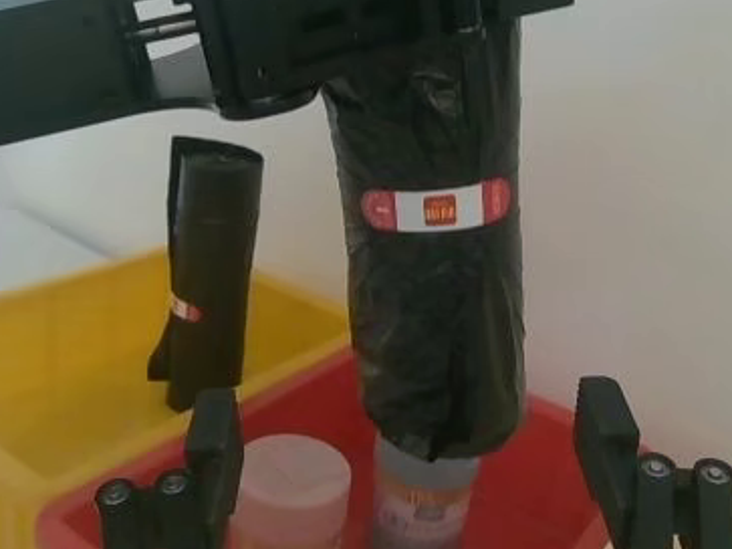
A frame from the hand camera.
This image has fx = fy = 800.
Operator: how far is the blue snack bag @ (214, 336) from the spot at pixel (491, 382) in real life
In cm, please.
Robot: No blue snack bag in view, so I can't say.
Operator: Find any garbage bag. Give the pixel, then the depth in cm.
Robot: (424, 319), 19.5cm
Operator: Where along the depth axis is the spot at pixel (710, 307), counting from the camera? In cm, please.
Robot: about 39.8cm
